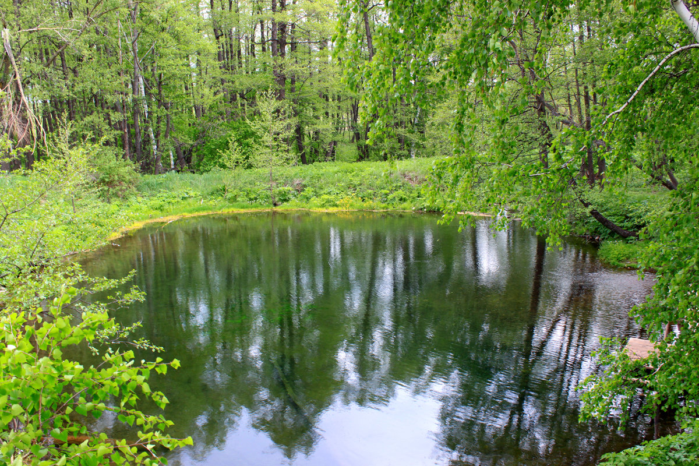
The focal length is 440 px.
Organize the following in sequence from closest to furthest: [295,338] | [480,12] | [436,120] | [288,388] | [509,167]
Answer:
[480,12]
[509,167]
[288,388]
[295,338]
[436,120]

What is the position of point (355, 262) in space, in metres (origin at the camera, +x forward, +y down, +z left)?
(14.01, 0.96, -0.19)

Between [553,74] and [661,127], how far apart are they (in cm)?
1019

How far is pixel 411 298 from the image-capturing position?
1080 centimetres

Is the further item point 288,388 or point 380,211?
point 380,211

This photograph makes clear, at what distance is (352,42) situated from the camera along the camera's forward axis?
3.89 m

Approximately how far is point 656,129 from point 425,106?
1.99 m

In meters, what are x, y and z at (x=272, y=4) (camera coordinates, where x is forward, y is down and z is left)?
(30.52, -15.88, 5.36)

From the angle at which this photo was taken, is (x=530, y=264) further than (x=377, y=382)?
Yes

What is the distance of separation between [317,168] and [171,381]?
2396 cm

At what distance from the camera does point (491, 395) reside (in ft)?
21.6

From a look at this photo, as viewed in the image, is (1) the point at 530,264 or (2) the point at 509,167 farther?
(1) the point at 530,264

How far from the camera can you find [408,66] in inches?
148

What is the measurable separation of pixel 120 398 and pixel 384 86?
6314 mm

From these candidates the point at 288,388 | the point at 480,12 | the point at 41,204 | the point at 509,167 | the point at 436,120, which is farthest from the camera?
the point at 436,120

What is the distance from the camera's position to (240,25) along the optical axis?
33.0 m

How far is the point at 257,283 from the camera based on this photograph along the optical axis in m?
12.0

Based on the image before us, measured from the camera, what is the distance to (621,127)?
382 cm

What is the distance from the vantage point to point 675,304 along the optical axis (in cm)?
330

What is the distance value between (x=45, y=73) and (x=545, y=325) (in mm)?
24769

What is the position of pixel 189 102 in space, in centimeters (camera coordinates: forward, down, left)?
(3091, -920, 1129)

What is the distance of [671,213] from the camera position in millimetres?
3186

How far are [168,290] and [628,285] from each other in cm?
1167
